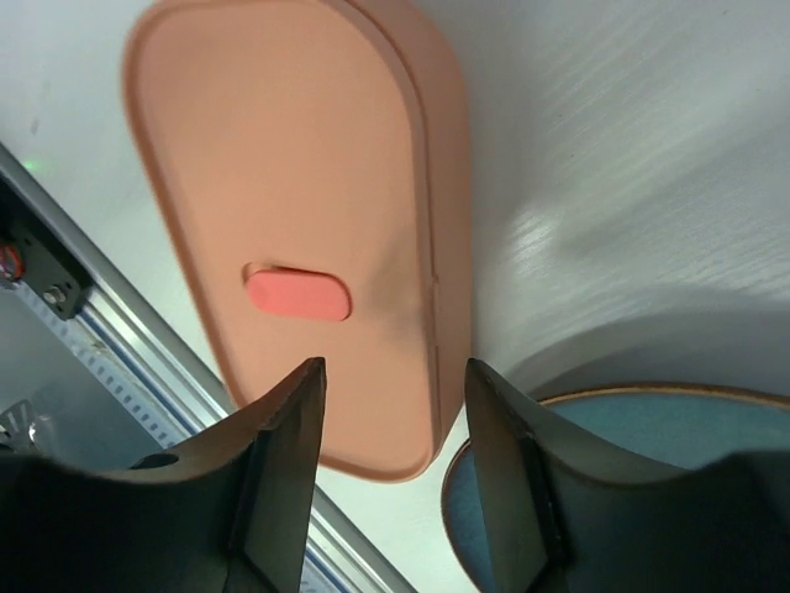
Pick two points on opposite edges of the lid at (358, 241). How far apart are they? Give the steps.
Actual span ≈ 11.3 cm
Endpoints: (172, 241), (470, 241)
Span in the image = 470 − 172 = 298 px
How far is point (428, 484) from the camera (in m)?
0.28
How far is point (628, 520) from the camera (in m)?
0.05
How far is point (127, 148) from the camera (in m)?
0.26
